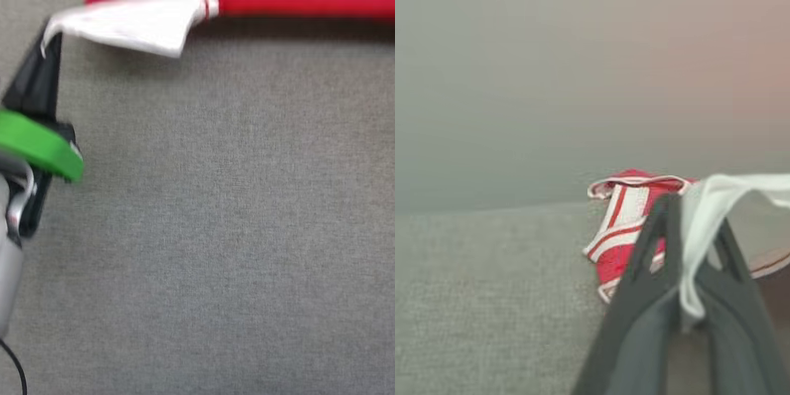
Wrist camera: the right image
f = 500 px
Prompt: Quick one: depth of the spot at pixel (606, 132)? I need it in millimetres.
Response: 528 mm.

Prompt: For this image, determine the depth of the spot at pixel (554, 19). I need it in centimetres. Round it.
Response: 45 cm.

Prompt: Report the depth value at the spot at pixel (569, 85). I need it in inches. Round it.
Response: 20 in.

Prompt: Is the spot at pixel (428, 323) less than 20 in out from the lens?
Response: Yes.

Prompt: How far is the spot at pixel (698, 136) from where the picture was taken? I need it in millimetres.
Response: 525 mm.

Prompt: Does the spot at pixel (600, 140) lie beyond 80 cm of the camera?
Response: No.

